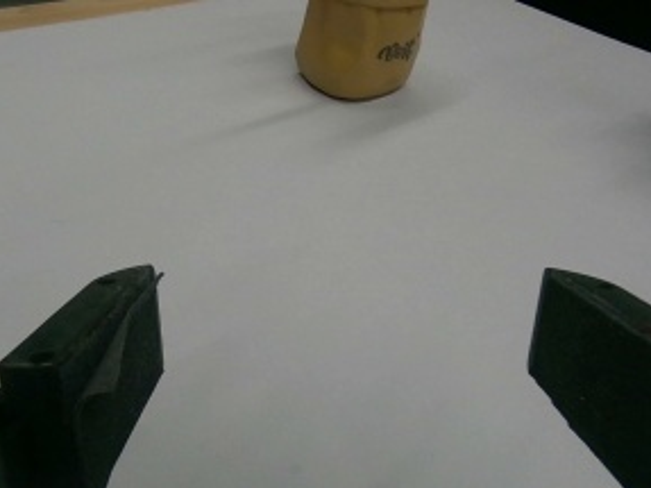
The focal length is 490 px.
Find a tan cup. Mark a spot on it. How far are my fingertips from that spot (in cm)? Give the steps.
Where the fingertips would meet: pixel (339, 305), depth ≈ 11.4 cm
Tan cup: pixel (359, 41), depth ≈ 30.4 cm
Forward = object depth - fingertip depth = 30.4 - 11.4 = 19.0 cm
Right of the fingertips ≈ 2.9 cm
Down from the fingertips ≈ -15.0 cm
Distance = √(forward² + right² + down²) = √(19.0² + 2.9² + (-15.0)²) = 24.4 cm
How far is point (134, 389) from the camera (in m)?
0.084
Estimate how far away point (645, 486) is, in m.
0.072
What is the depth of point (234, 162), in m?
0.271
